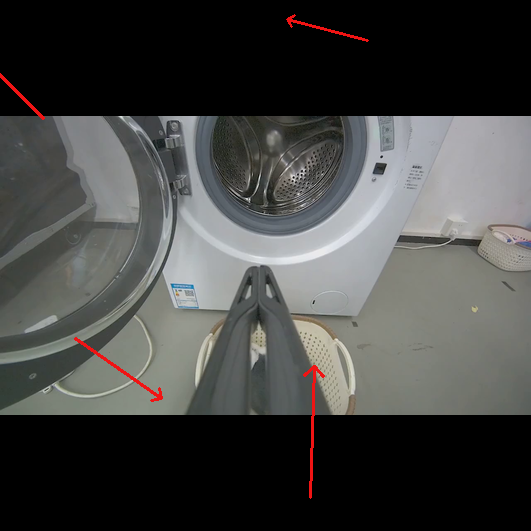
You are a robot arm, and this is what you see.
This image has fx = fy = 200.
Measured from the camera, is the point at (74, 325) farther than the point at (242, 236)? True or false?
False
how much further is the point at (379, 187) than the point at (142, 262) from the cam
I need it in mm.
111mm farther.
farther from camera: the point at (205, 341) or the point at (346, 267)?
Looks like the point at (346, 267).
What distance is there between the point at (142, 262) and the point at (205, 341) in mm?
roughly 221mm
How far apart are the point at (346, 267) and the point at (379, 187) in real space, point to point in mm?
Roughly 207mm in a straight line.
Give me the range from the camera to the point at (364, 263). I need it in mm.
Approximately 529mm.
